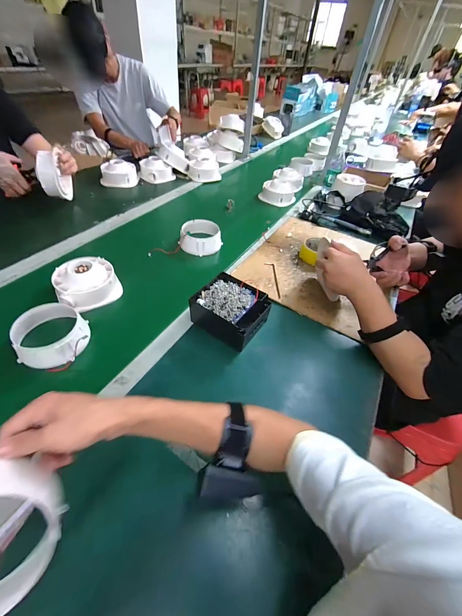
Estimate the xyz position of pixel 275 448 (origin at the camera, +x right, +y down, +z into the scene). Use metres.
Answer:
(0.053, 0.165, 0.308)

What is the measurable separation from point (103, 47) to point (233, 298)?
4.581 feet

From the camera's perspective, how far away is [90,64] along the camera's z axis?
119.3 centimetres

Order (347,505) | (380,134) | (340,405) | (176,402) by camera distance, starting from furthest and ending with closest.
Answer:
(380,134), (340,405), (176,402), (347,505)

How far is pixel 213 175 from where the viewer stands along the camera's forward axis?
1.145 m

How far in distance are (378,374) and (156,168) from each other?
1.050 meters

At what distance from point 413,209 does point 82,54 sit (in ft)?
5.300

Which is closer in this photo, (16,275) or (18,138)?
(16,275)

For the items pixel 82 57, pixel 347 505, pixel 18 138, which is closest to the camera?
pixel 347 505

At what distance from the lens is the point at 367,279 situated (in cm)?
52.0

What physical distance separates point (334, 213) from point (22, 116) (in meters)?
1.246

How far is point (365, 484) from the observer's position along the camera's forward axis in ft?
0.744

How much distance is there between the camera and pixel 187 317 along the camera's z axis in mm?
577

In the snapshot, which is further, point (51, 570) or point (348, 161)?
point (348, 161)

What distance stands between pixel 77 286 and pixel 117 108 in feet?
4.297

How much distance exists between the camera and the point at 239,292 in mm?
570

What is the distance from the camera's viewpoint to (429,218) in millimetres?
740

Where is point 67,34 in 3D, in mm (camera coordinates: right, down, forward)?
(-698, -1170, 1119)

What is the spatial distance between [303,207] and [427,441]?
2.916 ft

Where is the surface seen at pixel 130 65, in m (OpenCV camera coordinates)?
(-0.503, -1.217, 1.311)

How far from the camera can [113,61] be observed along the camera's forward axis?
128.1cm

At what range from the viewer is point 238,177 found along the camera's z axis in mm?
1434

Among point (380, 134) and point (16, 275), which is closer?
point (16, 275)
